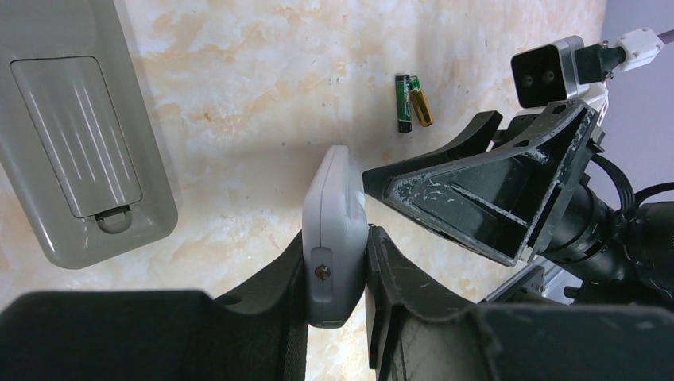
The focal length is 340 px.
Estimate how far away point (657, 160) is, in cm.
56.6
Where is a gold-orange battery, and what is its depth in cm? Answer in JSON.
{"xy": [417, 97], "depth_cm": 26.8}
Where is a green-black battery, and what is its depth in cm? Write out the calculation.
Location: (400, 78)
Edge pixels: (401, 74), (404, 132)
Size in the image = √((404 − 401)² + (132 − 74)²) = 58 px
Physical size ≈ 4.3 cm
Depth = focal length × physical size ÷ size in the image = 340 × 4.3 ÷ 58 = 25.2 cm
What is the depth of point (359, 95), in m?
0.24
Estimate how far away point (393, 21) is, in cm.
24.5
